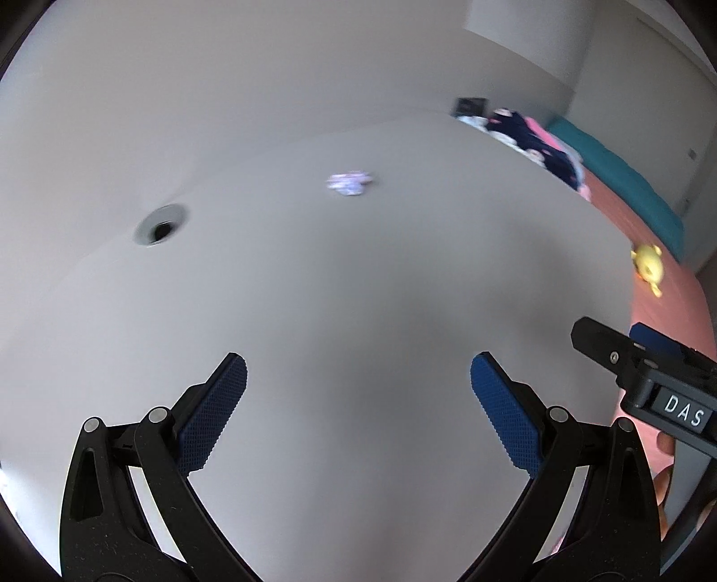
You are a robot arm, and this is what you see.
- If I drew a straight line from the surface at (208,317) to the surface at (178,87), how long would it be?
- About 9.2 inches.
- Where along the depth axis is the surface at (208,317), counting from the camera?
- The camera is 7.4 inches from the surface at (208,317).
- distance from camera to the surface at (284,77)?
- It's about 9.9 inches away.
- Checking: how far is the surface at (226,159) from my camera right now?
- Roughly 11.1 inches.
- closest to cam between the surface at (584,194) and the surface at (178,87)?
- The surface at (178,87) is nearer the lens.
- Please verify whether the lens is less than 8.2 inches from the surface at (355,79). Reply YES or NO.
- NO
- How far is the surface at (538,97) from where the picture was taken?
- Around 33.6 inches.
